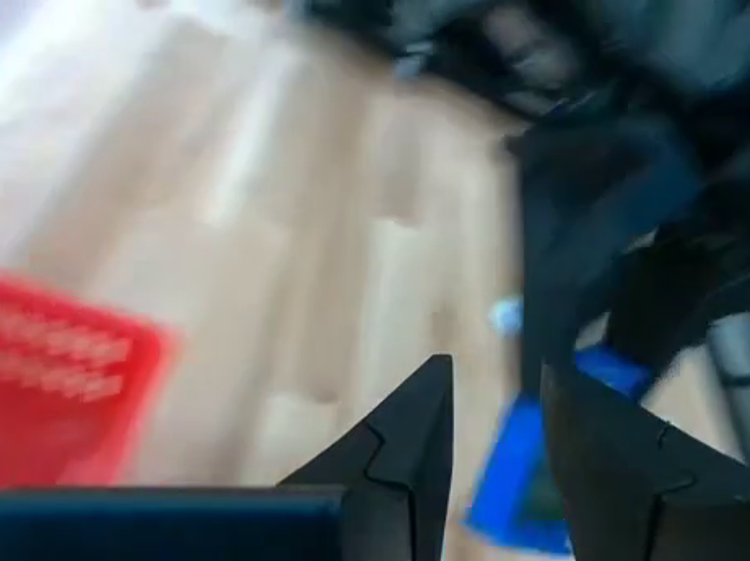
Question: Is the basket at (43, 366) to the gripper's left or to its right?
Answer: left

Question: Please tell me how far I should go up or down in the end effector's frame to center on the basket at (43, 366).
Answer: down: 3.6 cm

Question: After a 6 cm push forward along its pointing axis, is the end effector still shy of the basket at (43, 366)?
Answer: yes

